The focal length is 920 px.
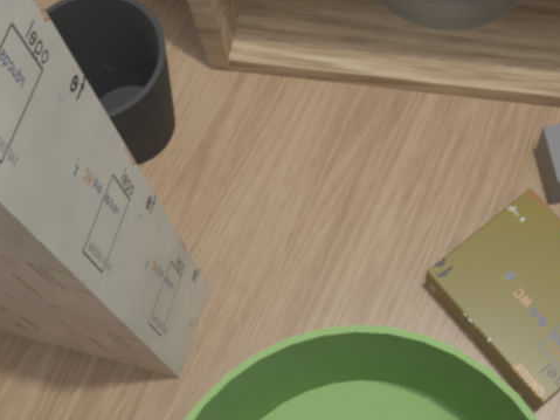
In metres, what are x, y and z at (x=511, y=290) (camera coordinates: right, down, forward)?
(0.116, 0.040, 0.456)

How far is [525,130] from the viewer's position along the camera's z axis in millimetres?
516

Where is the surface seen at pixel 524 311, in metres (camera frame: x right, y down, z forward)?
(0.121, 0.051, 0.452)

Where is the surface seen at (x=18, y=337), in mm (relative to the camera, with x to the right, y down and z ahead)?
(-138, 67, 502)

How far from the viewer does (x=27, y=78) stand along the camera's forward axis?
0.258 m

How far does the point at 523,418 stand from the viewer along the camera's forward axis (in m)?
0.373

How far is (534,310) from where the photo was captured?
45.1 cm

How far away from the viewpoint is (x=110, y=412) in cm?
48.2

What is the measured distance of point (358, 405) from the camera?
18.34 inches

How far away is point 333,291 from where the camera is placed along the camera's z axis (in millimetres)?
493

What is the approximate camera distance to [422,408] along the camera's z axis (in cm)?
46.2

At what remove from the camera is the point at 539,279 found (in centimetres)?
45.7
